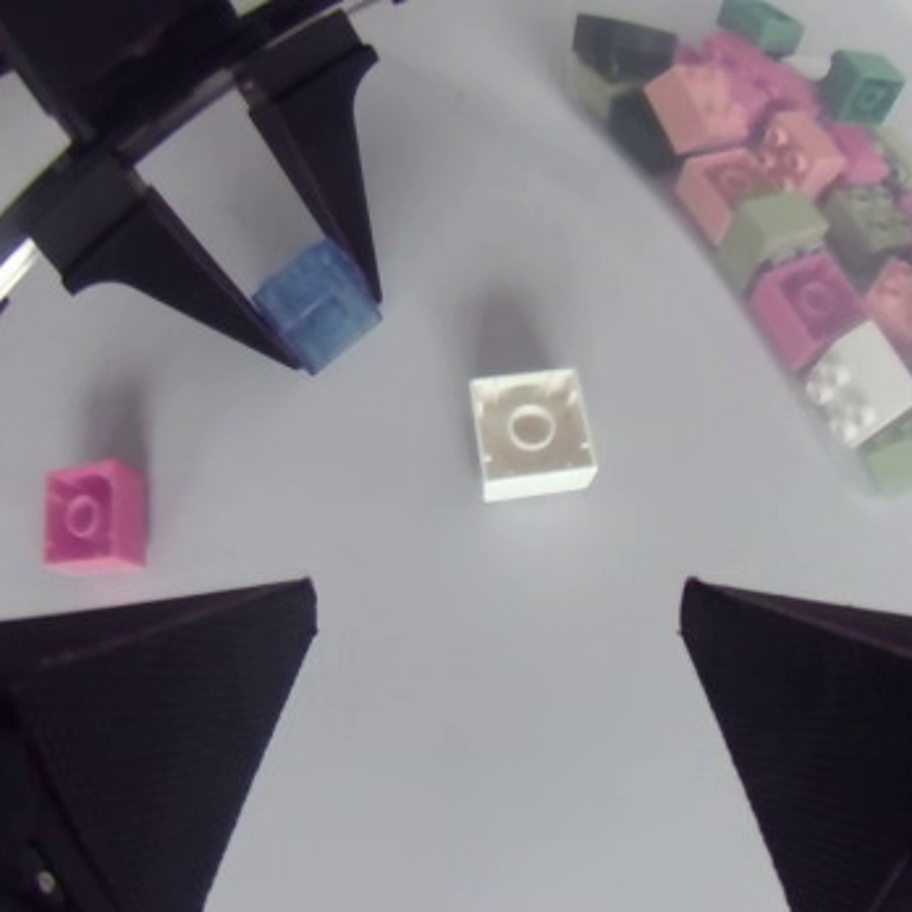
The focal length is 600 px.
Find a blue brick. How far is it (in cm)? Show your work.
Location: (315, 310)
Endpoints: (281, 334), (361, 270)
Apparent size = √((361 − 281)² + (334 − 270)²) = 102 px
Physical size ≈ 3.1 cm
Distance from the camera = focal length × physical size / apparent size = 600 × 3.1 / 102 = 18.2 cm
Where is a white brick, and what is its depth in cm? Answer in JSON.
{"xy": [535, 431], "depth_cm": 16.7}
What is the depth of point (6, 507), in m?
0.17
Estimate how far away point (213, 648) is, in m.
0.07
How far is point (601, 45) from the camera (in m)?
0.20
